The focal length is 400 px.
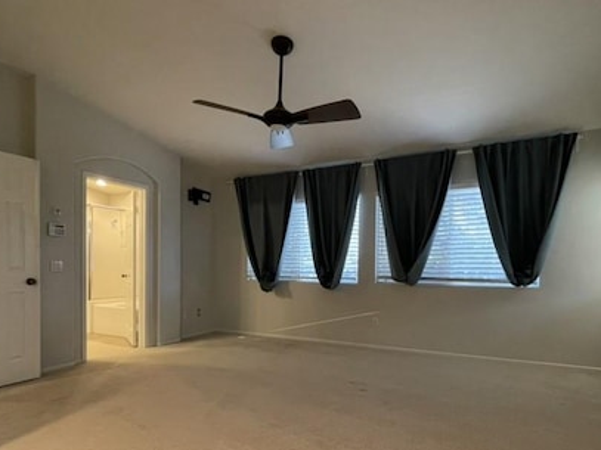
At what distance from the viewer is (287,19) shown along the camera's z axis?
3.00 meters

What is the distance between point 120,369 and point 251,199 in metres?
2.93

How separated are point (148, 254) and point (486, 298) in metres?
4.09

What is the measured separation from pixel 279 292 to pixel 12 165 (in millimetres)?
3387

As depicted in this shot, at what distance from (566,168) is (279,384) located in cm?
353

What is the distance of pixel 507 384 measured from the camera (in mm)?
3379

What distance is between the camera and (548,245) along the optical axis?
4.08 m

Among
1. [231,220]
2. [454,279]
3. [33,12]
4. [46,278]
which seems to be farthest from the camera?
[231,220]

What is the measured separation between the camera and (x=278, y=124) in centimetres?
305

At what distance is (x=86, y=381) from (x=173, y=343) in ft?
5.86

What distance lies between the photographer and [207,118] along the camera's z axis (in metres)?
4.49

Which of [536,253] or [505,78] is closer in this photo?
[505,78]

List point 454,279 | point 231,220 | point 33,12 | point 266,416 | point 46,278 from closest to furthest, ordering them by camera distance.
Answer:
point 266,416 < point 33,12 < point 46,278 < point 454,279 < point 231,220

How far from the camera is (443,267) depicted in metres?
4.62

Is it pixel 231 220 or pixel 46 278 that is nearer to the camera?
pixel 46 278

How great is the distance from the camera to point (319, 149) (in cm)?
503

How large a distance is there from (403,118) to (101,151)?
323 centimetres

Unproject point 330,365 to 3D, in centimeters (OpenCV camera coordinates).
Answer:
(31, 150, 405)

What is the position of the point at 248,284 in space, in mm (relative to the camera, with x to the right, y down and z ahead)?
(-777, 925, 5965)

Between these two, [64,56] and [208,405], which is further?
[64,56]

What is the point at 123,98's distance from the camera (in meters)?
4.26

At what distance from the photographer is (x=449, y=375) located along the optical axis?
366 cm

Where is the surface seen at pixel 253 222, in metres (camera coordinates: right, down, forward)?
(-0.68, -0.01, 5.87)
